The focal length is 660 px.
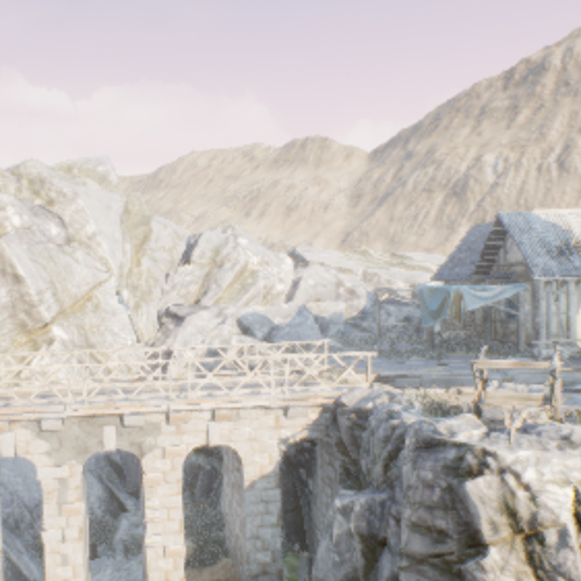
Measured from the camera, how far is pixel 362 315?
42.7 m

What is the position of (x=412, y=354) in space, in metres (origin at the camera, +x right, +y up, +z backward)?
(5.31, -3.00, -31.60)

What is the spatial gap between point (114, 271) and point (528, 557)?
29771 mm

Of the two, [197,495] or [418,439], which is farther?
[197,495]

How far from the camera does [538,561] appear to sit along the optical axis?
487 inches

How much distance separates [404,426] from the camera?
16413 mm

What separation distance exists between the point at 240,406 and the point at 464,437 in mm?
7316

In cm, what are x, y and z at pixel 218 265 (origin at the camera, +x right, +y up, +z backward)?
(-482, 151, -4174)

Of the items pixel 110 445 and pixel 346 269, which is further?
pixel 346 269

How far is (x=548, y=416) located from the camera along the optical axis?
1401 centimetres

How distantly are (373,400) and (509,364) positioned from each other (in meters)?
4.70

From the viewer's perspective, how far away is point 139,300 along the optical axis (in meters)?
38.7

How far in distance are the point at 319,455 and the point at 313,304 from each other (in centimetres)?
2022

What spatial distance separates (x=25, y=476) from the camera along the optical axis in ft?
92.9

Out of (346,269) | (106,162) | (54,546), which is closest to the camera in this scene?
(54,546)

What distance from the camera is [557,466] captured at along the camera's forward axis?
12.7 meters

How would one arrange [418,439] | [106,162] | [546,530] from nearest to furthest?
1. [546,530]
2. [418,439]
3. [106,162]

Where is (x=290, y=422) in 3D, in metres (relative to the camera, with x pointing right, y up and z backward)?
(-0.13, -4.07, -20.34)

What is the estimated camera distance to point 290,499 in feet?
79.4

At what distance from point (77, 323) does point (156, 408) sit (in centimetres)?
1785

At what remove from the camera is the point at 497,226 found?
32452mm

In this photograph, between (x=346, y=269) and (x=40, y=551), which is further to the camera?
(x=346, y=269)

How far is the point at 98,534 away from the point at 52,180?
21840 mm
